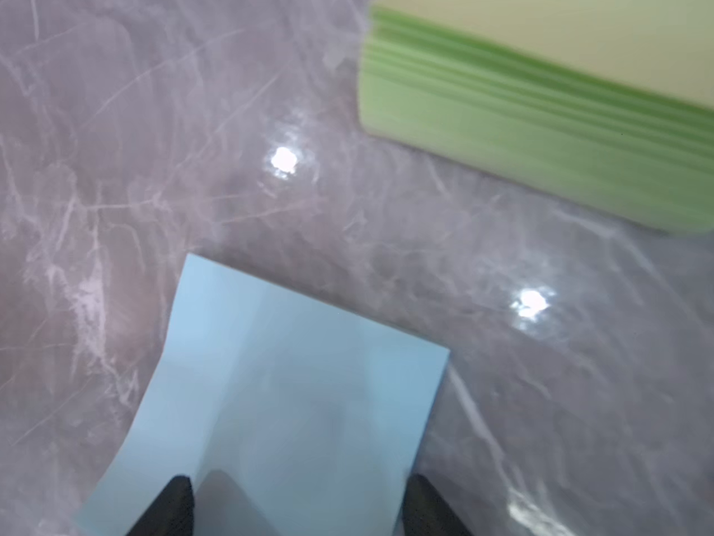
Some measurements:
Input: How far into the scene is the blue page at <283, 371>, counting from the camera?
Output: The blue page at <283, 371> appears at a camera distance of 0.103 m.
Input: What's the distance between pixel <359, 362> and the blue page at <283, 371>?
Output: The 3D distance between pixel <359, 362> and the blue page at <283, 371> comes to 0.021 m.
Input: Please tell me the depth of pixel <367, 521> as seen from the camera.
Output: Along the camera's viewing axis, pixel <367, 521> is 0.097 m out.
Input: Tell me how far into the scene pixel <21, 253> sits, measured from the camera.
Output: Pixel <21, 253> has a depth from the camera of 0.120 m.
